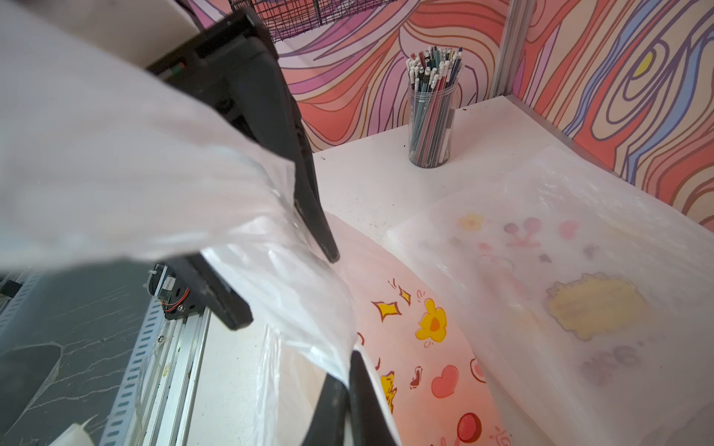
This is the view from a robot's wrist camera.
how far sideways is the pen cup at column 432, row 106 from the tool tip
Right 14.7 cm
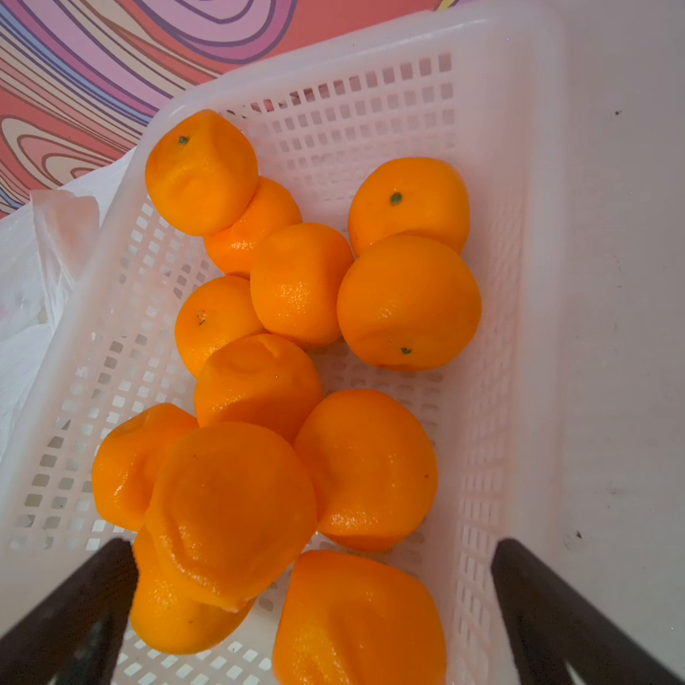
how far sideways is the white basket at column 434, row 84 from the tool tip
Right 6.9 cm
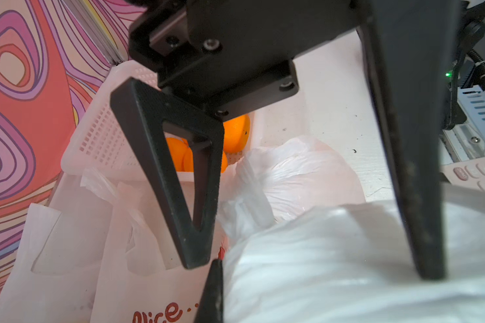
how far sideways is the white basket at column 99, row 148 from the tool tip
Left 24.7 cm
